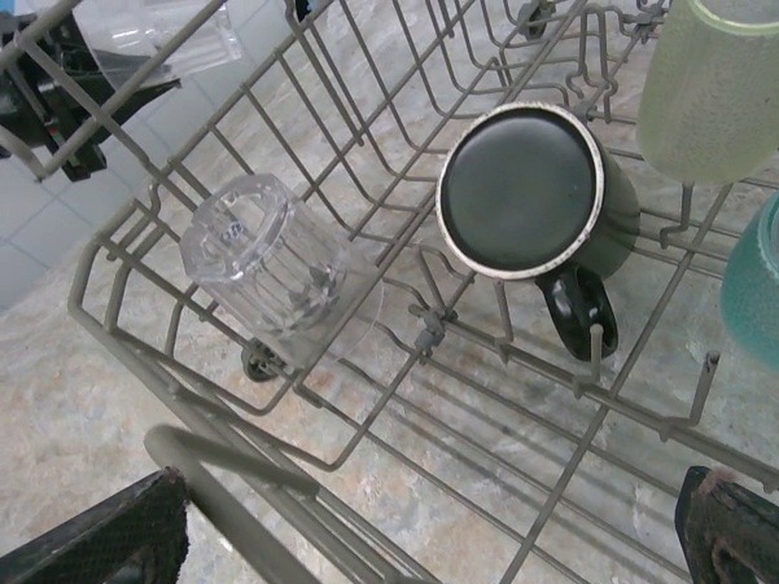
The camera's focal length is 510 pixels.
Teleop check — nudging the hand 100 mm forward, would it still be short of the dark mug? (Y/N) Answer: Y.
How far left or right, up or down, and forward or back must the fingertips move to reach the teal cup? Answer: Should be 120 mm right, 6 mm up and 93 mm forward.
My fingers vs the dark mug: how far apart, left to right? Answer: Probably 49 mm right.
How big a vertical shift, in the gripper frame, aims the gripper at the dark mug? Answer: Move 16 mm up.
